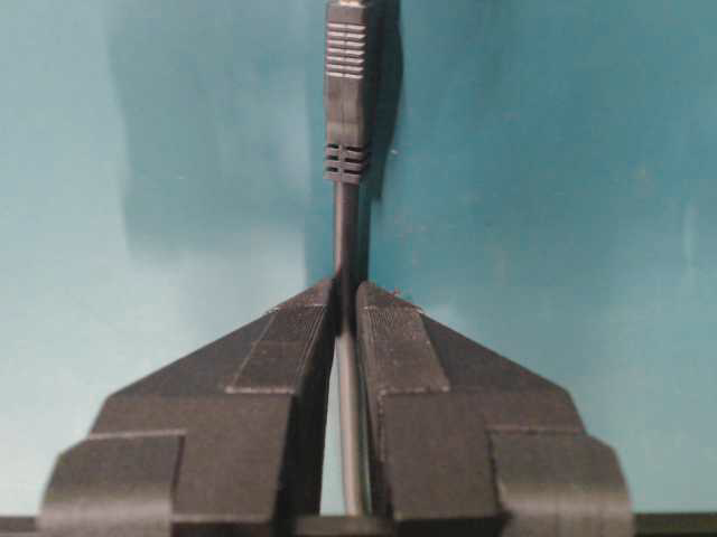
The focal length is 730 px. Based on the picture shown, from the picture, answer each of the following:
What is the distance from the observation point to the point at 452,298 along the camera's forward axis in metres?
0.165

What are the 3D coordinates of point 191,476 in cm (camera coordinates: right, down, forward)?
(-1.8, 2.1, 7.9)

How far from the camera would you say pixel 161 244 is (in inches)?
6.30

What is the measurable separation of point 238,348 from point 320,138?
5.5cm

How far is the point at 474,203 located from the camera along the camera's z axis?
0.510ft

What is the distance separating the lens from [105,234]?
0.159 m

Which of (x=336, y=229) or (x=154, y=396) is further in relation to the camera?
(x=336, y=229)

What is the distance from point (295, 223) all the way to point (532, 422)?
0.084m

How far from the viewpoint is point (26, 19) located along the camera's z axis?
0.140 metres

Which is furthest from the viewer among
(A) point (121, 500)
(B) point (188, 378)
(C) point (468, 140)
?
(C) point (468, 140)

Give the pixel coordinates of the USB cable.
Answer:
(345, 235)

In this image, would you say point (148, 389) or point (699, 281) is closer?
point (148, 389)

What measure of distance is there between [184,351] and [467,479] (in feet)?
0.350

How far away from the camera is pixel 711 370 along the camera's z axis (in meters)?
0.175

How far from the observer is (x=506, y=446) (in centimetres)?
8.1

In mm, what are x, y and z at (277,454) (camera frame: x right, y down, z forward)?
(-9, 20, 83)

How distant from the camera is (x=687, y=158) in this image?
5.97 inches

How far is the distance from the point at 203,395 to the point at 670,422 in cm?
13.4
